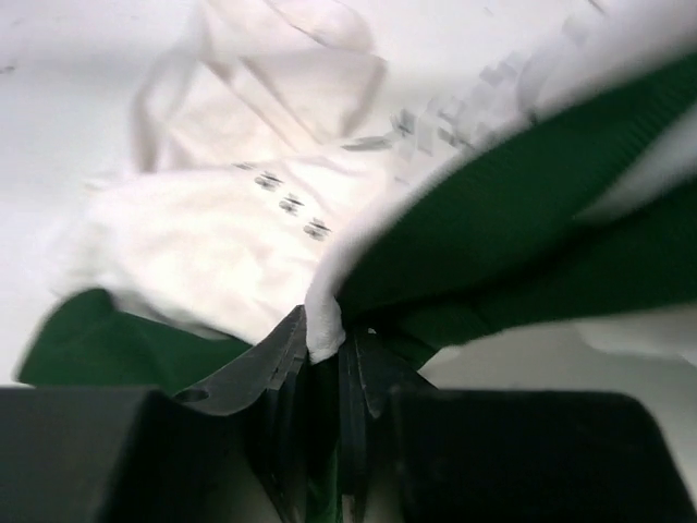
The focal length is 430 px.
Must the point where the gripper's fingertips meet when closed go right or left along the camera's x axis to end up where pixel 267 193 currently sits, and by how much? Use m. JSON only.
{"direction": "left", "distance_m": 0.036}

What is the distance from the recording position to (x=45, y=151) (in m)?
0.285

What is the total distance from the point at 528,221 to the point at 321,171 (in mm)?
132

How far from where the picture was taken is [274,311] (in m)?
0.216

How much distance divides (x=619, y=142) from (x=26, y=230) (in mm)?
329

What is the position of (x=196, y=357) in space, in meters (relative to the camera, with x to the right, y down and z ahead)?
(-0.074, 0.045, 0.212)

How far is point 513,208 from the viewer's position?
0.131m

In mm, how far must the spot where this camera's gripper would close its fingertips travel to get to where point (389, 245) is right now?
36

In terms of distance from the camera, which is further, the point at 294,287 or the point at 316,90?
the point at 316,90

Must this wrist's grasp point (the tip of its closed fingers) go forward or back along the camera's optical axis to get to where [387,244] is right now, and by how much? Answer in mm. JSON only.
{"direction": "back", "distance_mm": 19}

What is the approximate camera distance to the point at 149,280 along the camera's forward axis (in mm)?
221

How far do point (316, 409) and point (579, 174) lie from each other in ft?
0.350

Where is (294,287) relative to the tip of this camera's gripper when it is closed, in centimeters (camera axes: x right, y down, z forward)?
(-2.0, -0.7, 7.0)

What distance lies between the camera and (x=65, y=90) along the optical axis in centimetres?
29.2

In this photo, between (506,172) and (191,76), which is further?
(191,76)

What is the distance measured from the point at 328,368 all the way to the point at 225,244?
13.3 centimetres

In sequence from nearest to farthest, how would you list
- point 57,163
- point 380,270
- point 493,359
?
point 380,270
point 493,359
point 57,163

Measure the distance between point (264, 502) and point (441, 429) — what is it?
52mm

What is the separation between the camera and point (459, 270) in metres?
0.136

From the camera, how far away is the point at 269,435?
2.68 inches

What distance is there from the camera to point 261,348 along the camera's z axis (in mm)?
101

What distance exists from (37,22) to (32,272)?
18.2cm

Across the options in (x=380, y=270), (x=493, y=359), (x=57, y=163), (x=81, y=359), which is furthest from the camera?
(x=57, y=163)

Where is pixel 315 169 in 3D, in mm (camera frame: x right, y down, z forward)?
(-16, -55, 237)

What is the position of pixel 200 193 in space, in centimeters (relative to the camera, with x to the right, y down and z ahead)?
(-7.6, -3.9, 22.5)

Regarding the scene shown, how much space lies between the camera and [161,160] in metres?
0.260
